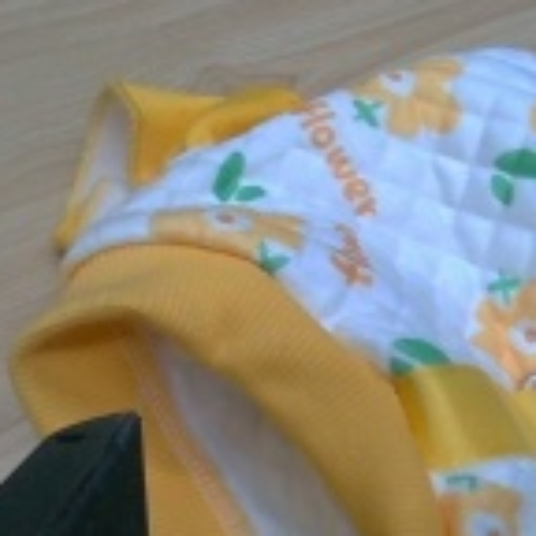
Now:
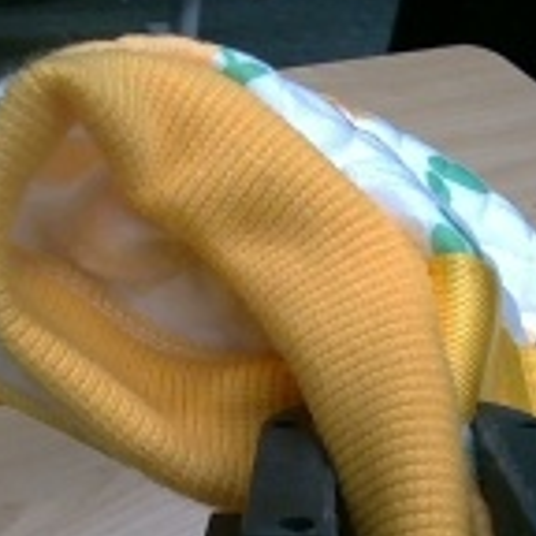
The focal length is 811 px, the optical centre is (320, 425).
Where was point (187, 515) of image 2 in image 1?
hidden
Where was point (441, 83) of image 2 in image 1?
out of view
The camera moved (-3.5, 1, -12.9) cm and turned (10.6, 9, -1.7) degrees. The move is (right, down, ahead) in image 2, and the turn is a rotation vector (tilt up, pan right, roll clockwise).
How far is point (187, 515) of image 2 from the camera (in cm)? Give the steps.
Same point in image 1: hidden, so can't triangulate
Estimated depth ≈ 29.0 cm
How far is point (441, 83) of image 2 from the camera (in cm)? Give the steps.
Same point in image 1: out of view, so can't triangulate
Estimated depth ≈ 54.3 cm
